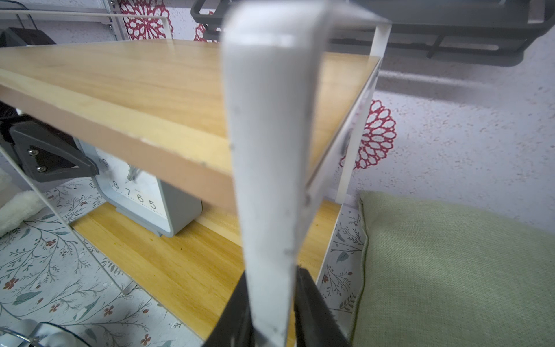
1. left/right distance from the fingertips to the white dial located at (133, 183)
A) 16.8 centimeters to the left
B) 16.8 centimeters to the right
A)
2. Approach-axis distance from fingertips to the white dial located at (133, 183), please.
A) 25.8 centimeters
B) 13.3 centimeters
B)
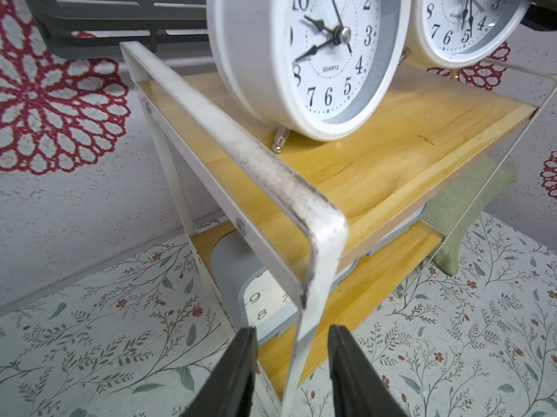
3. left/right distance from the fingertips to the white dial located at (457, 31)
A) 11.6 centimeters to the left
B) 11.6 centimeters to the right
B)
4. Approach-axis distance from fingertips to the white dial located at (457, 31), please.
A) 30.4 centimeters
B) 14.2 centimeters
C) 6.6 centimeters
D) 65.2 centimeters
B)
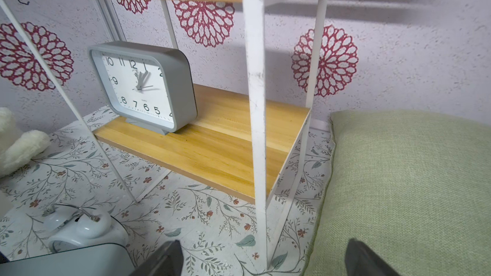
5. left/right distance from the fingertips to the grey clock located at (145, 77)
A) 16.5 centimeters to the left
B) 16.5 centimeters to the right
A)
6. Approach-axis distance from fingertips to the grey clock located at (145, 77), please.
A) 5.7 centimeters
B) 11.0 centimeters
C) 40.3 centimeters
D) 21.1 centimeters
D)
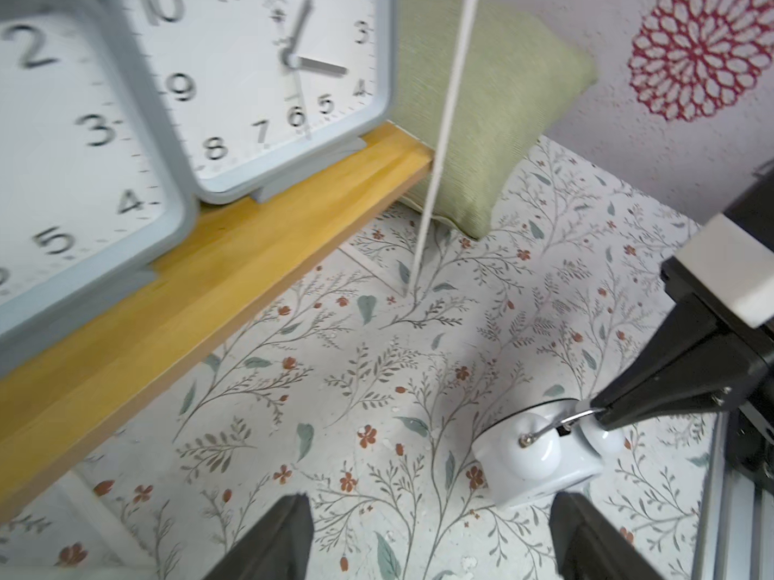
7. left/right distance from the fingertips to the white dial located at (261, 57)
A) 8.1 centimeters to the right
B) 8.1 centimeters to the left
B)
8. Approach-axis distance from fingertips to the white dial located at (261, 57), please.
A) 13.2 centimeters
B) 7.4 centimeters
A)
